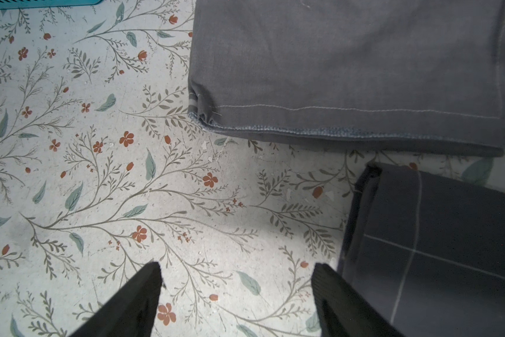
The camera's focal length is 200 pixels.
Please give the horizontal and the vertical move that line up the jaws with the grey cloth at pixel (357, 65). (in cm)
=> 10 cm to the right and 8 cm up.
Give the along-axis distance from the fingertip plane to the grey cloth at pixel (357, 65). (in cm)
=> 13 cm.
